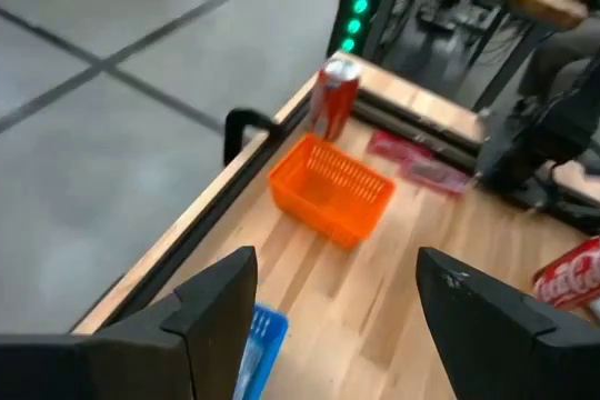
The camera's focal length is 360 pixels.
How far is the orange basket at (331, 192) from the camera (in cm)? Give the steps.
Actual span ≈ 11.8 cm
Edge pixels: (307, 224), (348, 156)
Span in the image = √((348 - 307)² + (224 - 156)²) = 79 px
Depth = focal length · actual span / span in the image = 360 · 11.8 / 79 = 53.8 cm
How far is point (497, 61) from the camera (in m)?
2.558
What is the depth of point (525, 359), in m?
0.061
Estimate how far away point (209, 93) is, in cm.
191.1
